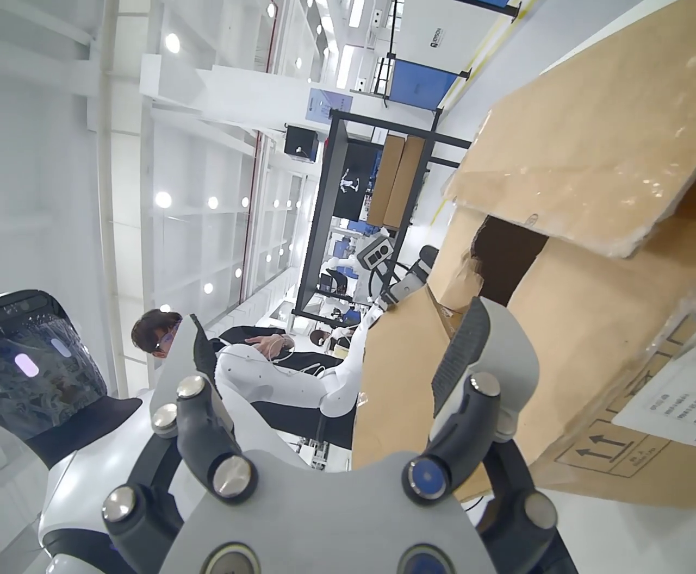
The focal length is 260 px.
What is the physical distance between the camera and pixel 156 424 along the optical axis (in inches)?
2.86

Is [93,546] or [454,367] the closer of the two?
[454,367]

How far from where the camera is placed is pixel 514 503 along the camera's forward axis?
0.206 ft

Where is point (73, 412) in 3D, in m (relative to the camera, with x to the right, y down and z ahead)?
(-0.393, 0.185, 0.355)

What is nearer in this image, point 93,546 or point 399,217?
point 93,546

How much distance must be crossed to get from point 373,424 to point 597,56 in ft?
1.099

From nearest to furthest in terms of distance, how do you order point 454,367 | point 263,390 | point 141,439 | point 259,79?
point 454,367, point 141,439, point 263,390, point 259,79

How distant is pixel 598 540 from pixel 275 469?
0.342 m

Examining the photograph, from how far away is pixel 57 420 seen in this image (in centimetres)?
33.7

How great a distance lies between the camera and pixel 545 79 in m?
0.213

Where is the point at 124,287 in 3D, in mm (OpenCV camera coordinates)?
(-3315, 59, 3879)

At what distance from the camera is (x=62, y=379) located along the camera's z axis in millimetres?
355

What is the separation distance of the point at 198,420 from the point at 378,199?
94.3cm

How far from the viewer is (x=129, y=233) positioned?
3.706m

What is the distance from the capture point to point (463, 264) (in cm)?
29.8

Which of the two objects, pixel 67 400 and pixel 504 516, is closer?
pixel 504 516

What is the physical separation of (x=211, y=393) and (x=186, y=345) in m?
0.027

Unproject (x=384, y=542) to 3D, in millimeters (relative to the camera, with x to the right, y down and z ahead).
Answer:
(8, 55, 54)

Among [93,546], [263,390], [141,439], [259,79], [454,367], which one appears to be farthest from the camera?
[259,79]

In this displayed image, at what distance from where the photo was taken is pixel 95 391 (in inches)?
15.30

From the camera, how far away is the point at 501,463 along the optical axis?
2.81 inches

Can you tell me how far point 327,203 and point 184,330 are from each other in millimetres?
998
